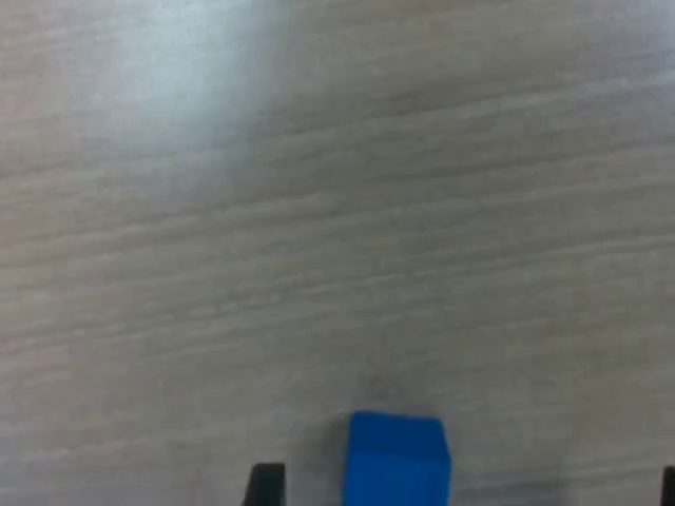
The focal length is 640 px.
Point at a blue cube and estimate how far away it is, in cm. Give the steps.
Position in the image: (399, 464)
Opposite edges: (347, 459), (450, 459)
Apparent size = 450 − 347 = 103 px
Actual size ≈ 2.5 cm
Depth = focal length × actual size ÷ apparent size = 640 × 2.5 ÷ 103 = 15.5 cm
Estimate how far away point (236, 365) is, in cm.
18.1
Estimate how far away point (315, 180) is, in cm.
17.3
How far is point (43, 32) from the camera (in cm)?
17.3
